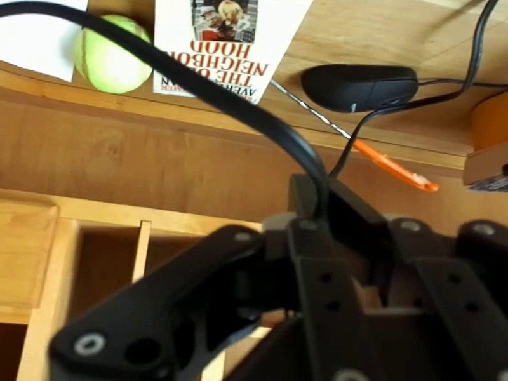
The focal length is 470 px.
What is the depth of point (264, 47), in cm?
36.9
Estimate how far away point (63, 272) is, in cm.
38.9
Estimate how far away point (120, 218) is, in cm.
40.4
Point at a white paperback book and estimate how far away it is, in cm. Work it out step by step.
Location: (225, 26)
Endpoints: (154, 30), (286, 50)
Size in the image = sqrt((286 - 154)**2 + (50 - 30)**2) = 134 px
Real size ~ 10.3 cm
Depth = focal length * real size / size in the image = 470 * 10.3 / 134 = 36.1 cm
